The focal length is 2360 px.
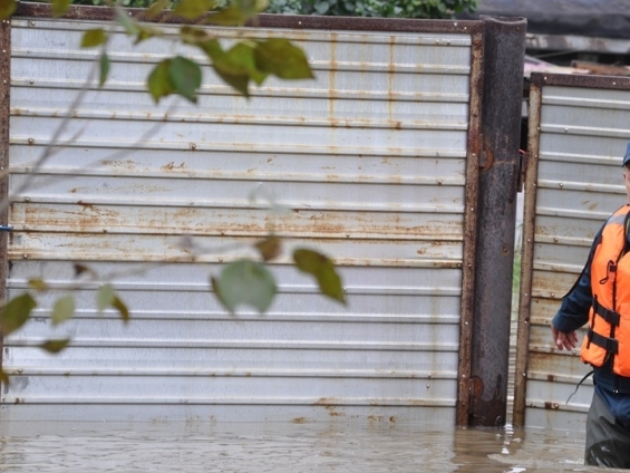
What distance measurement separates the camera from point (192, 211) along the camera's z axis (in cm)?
1279

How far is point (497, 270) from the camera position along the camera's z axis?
1319cm

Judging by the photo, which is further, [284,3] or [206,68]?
[284,3]

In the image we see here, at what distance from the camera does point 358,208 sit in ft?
42.7

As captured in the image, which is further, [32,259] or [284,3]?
[284,3]

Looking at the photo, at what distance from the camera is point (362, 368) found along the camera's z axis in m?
13.2

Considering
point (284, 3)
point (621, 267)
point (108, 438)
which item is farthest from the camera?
point (284, 3)

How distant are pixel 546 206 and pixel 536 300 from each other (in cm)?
54

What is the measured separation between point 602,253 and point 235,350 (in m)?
3.00

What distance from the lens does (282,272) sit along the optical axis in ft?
42.6

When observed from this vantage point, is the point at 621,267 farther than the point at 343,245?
No

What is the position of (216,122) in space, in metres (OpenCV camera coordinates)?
(-0.53, -0.62, 12.78)

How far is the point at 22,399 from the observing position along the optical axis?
498 inches

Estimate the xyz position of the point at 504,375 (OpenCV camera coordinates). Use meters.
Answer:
(1.07, 0.78, 13.29)

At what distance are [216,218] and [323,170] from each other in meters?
0.66

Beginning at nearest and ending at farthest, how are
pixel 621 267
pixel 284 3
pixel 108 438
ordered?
pixel 621 267, pixel 108 438, pixel 284 3

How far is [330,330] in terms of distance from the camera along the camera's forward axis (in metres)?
13.1

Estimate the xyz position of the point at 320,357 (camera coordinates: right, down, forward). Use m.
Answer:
(0.03, 0.67, 13.13)

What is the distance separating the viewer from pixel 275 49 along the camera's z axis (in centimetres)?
374

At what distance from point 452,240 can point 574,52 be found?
749 inches

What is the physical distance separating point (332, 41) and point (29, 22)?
1.65 meters

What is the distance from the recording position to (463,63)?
13052mm

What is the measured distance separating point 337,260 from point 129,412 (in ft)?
4.62
